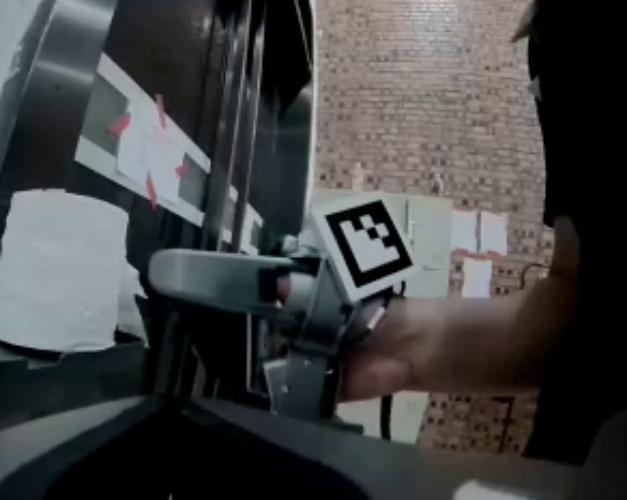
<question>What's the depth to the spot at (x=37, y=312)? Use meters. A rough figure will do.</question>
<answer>Around 0.13 m.</answer>
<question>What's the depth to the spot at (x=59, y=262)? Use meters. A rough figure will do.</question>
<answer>Around 0.13 m.</answer>
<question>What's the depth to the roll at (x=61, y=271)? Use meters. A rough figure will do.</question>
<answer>Around 0.14 m.</answer>
